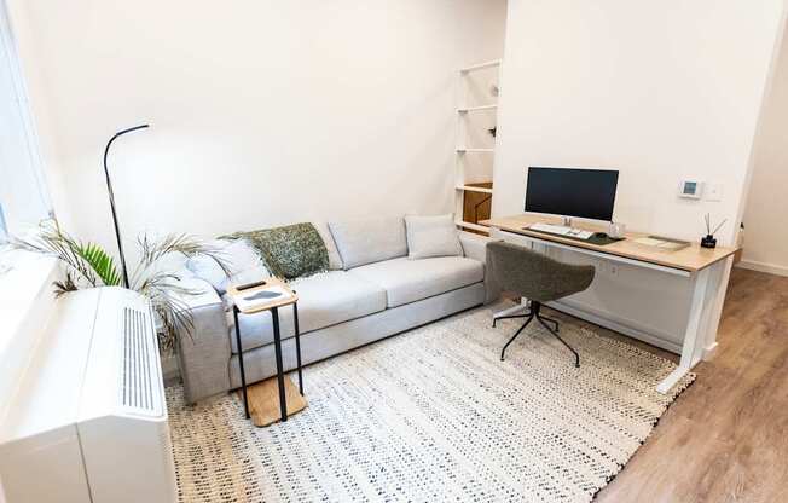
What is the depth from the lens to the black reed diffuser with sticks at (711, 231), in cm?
238.8
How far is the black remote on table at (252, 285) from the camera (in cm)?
207.6
